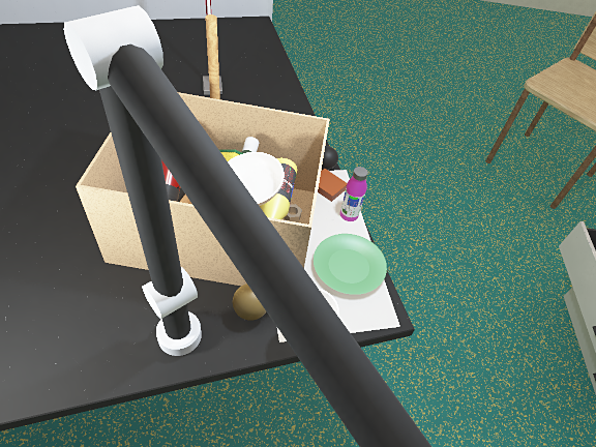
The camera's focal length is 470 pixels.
how far apart the plate seen at [350, 264] and the ball seen at [247, 304]
Give it in inches. ~10.3 in
How far from point [307, 211] is point [252, 9] (inches)? ~36.5 in
How far off is point [321, 255] from the box seen at [330, 185] (inches)? ~8.1 in
